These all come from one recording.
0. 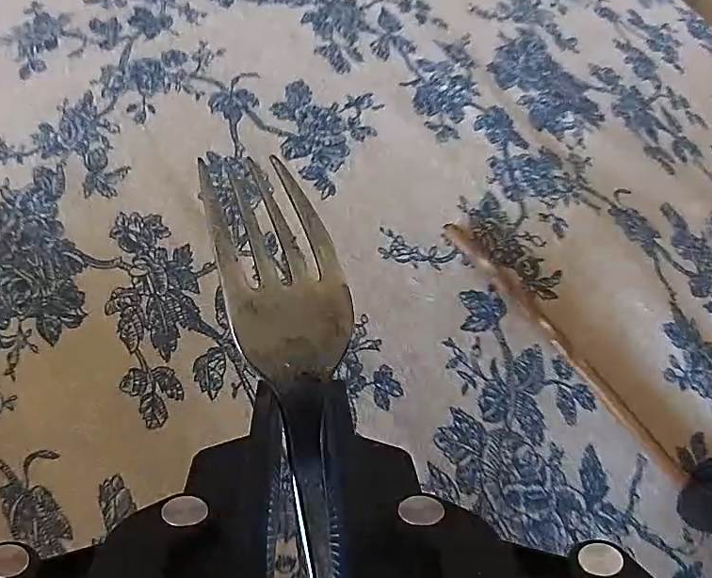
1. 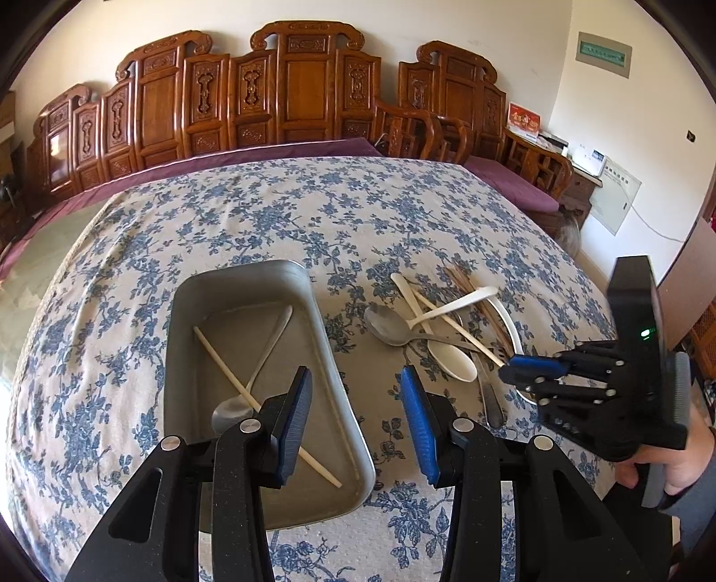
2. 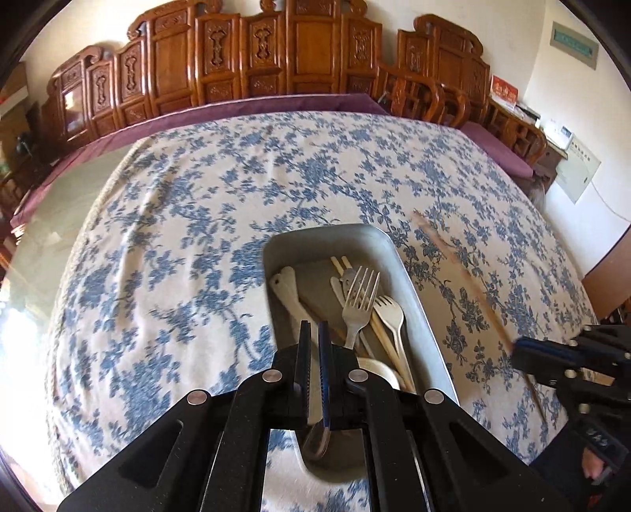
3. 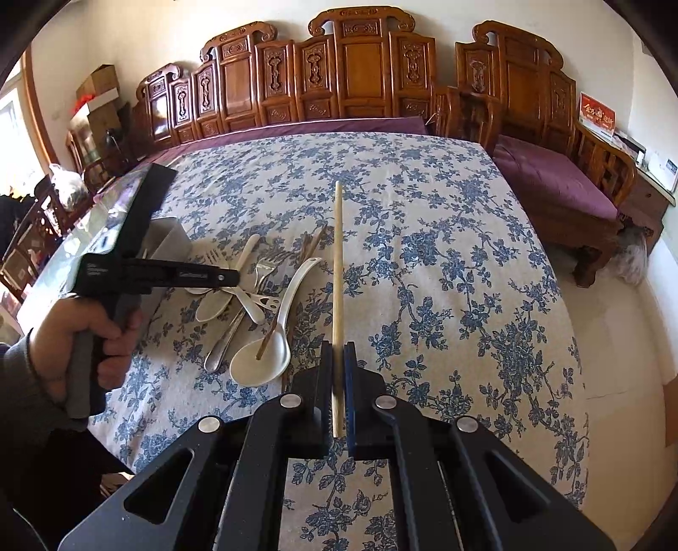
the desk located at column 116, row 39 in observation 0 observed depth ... 220 millimeters
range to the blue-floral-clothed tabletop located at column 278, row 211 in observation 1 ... 406 millimeters
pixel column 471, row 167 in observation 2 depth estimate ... 458 millimeters
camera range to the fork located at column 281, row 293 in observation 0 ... 131 millimeters
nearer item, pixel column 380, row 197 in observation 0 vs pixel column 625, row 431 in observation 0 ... pixel column 625, row 431 in observation 0
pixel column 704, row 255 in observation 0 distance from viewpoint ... 214 millimeters
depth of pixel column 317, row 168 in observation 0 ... 201 millimeters
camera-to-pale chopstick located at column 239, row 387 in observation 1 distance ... 205 millimeters
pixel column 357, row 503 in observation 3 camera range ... 147 millimeters
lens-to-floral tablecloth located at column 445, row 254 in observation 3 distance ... 302 millimeters
